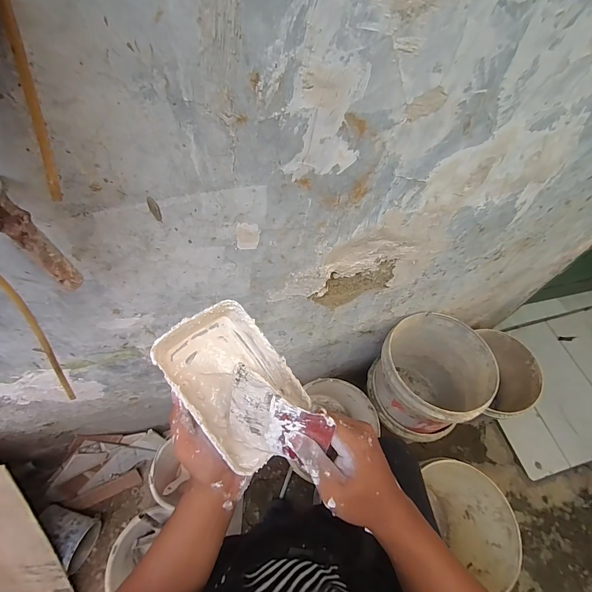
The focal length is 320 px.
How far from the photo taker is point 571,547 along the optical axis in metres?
1.28

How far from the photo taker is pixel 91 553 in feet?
3.87

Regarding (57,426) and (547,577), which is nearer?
(57,426)

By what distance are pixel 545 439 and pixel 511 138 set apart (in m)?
1.52

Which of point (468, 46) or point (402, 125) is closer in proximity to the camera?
point (468, 46)

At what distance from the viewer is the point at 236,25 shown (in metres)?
0.29

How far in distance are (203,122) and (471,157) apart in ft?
1.38

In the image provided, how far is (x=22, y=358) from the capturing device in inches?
25.57

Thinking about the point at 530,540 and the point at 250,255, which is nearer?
the point at 250,255

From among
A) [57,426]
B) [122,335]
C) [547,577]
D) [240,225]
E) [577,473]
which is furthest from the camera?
[577,473]

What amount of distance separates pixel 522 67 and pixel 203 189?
436 millimetres

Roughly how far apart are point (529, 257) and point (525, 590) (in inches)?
49.02

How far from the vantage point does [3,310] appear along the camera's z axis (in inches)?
20.23

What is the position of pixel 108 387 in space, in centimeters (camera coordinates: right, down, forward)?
(-50.4, 24.6, 86.7)

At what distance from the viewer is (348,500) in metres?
0.28

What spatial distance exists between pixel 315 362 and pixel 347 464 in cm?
87.6

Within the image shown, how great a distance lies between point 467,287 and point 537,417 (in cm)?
97.1

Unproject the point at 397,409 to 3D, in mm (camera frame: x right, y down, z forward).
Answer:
(319, 356, 1017)

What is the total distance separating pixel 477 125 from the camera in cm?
46.7

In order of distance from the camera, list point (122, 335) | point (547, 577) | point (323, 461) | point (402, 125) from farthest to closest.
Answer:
point (547, 577) → point (122, 335) → point (402, 125) → point (323, 461)

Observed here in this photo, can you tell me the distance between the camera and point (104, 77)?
298 mm

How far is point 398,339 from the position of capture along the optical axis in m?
1.17

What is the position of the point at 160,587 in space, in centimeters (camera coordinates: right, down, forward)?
(-12.8, 27.5, 30.5)
